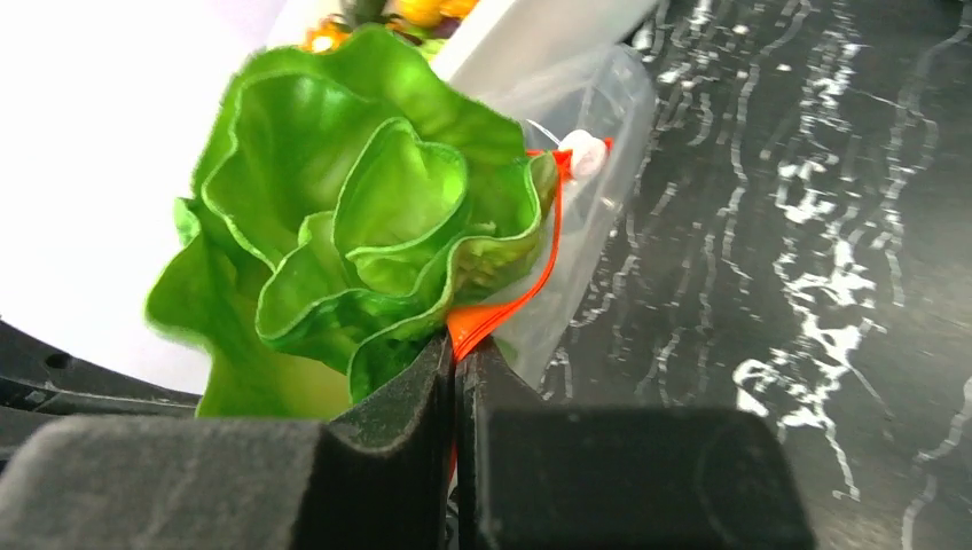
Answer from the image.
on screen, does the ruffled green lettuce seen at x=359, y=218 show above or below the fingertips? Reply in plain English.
The ruffled green lettuce seen at x=359, y=218 appears above the fingertips in the 2D image.
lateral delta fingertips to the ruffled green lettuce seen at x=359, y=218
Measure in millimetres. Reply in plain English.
The off-center distance of the ruffled green lettuce seen at x=359, y=218 from the gripper centerline is 28 mm to the left.
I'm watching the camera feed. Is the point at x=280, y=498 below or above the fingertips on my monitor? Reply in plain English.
In the frame, the point at x=280, y=498 is below the fingertips.
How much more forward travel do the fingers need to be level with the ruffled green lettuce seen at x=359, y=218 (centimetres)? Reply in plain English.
The gripper's remaining advance to be level with the ruffled green lettuce seen at x=359, y=218 is 2.4 cm.
